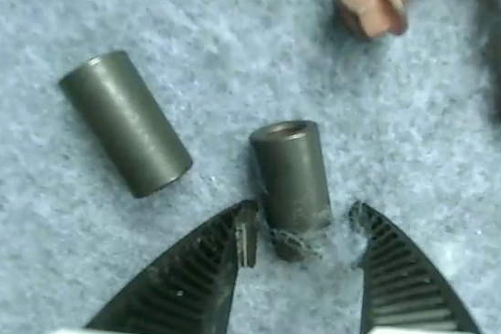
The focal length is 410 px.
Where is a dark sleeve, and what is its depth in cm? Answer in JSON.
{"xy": [292, 176], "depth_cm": 9.9}
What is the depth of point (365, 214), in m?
0.115
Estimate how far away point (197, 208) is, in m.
0.120
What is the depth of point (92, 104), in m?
0.097
